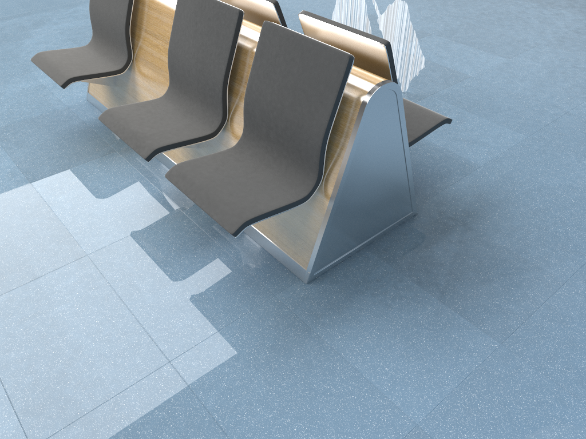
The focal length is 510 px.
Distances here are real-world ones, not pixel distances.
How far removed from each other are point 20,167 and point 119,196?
0.69 m

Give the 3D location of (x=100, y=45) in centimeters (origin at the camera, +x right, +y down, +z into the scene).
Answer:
(-119, -108, 314)

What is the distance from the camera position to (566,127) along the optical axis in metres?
3.16

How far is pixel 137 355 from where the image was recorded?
73.5 inches

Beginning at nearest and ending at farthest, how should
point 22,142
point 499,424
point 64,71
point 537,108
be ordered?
point 499,424, point 64,71, point 22,142, point 537,108

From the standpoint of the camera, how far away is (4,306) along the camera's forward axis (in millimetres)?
2052

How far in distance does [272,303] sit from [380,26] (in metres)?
2.06

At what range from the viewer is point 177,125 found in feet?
7.89

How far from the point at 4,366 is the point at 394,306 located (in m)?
1.48

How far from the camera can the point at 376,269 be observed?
86.8 inches

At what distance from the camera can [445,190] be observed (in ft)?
8.71

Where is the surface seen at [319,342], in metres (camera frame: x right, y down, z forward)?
(0.10, 0.46, 1.91)

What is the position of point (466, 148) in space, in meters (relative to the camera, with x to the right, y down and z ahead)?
(1.01, -0.41, 2.97)

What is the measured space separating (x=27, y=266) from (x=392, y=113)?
169 centimetres

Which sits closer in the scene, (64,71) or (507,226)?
(507,226)

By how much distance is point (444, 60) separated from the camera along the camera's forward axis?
3980 mm

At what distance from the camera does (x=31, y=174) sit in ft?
9.13

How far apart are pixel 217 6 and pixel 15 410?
69.8 inches

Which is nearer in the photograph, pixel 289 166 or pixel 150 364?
pixel 150 364

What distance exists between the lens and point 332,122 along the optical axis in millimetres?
1863

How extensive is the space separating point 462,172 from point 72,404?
85.3 inches

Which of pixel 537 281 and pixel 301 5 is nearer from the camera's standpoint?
pixel 537 281

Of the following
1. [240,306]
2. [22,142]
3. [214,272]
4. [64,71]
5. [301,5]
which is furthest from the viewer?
[301,5]
